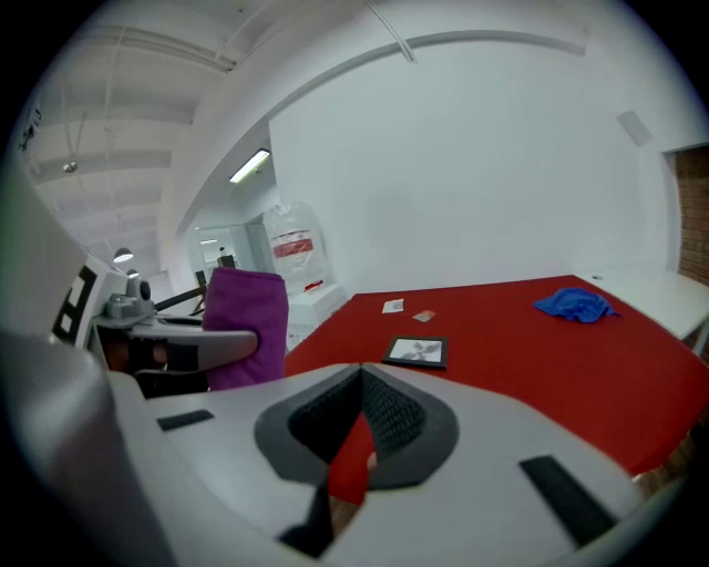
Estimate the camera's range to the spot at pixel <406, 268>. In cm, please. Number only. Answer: 83.4
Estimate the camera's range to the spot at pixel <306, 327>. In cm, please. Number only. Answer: 77.4
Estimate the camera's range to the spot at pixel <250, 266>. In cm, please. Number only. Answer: 398.7
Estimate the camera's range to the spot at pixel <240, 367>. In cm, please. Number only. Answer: 11.7
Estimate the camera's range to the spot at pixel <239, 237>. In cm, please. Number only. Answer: 378.5
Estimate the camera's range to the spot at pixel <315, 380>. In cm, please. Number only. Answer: 7.5
